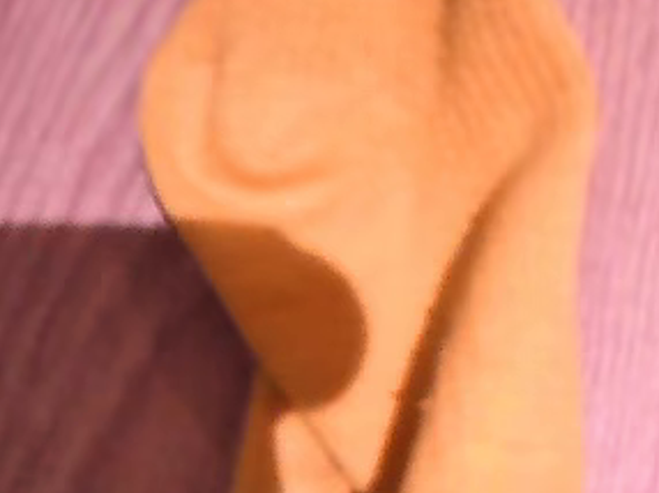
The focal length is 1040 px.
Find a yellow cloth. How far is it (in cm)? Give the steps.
Position in the image: (372, 95)
Edge pixels: (173, 218), (571, 295)
Span in pixels = sqrt((571 - 173)^2 + (295 - 218)^2) = 405 px
Physical span: about 6.6 cm
Depth = focal length * physical span / span in pixels = 1040 * 6.6 / 405 = 16.9 cm
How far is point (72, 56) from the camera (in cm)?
18.8
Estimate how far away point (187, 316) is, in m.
0.179
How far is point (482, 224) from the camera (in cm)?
15.9
